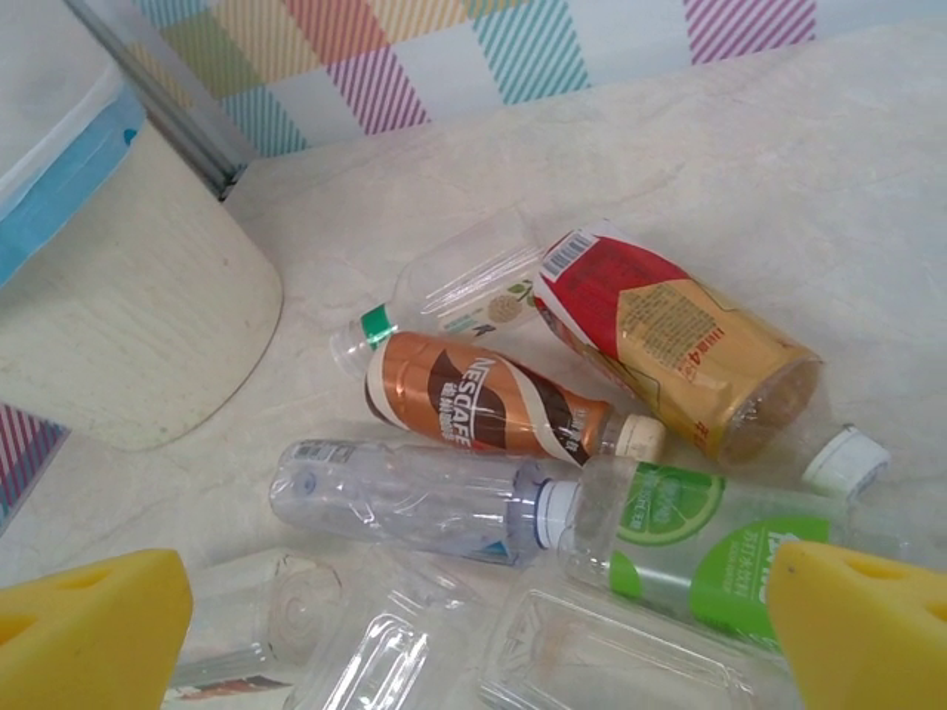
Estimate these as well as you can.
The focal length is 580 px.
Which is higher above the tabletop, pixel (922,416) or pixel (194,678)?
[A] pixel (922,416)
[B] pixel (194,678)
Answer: B
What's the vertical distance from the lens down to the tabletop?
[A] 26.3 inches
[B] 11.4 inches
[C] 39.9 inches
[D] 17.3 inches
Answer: B
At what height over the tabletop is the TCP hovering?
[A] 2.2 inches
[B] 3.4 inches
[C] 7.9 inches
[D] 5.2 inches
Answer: C
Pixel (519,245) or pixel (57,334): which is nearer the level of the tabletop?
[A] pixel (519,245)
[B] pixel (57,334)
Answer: A
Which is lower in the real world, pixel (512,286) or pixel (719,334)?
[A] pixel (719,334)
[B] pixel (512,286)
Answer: B
